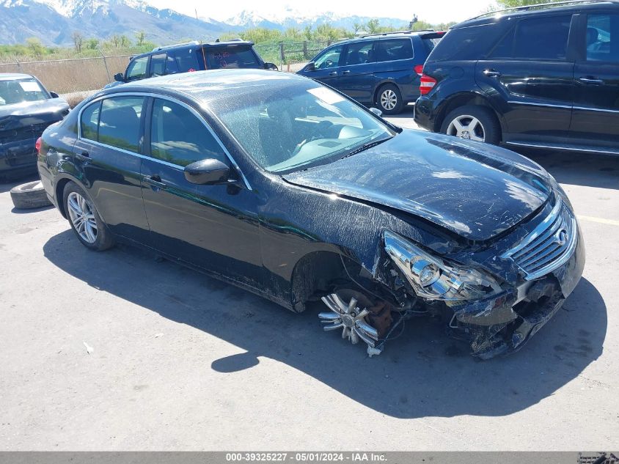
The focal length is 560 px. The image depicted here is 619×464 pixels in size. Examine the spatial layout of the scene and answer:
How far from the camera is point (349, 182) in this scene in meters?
3.71

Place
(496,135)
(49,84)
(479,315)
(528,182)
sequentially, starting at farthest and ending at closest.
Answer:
1. (49,84)
2. (496,135)
3. (528,182)
4. (479,315)

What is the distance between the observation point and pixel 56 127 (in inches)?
236

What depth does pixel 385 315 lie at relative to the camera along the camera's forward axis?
358 centimetres

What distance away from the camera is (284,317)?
4.21 meters

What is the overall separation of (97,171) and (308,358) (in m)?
2.83

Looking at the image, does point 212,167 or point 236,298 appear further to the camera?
point 236,298

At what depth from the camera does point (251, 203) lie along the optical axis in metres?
3.89

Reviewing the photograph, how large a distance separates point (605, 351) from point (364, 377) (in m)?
1.48

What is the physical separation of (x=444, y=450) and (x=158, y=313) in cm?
256

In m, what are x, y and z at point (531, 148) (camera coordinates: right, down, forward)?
(2.88, -1.08, 7.20)

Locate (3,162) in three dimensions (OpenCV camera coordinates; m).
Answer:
(-4.73, -1.08, 8.59)

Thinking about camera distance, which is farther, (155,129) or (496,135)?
(496,135)

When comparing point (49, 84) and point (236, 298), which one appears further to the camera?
point (49, 84)

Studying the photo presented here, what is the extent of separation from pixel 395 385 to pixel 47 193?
183 inches

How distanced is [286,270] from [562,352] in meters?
1.83

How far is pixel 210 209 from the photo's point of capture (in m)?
4.15

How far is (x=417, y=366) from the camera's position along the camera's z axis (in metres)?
3.47

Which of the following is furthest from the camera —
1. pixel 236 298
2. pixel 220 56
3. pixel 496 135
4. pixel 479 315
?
pixel 220 56

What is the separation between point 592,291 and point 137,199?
3.70 m

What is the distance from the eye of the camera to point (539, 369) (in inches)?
130

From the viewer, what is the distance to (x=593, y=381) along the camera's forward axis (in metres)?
3.16

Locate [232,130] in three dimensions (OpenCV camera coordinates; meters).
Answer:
(-0.57, -0.76, 4.15)
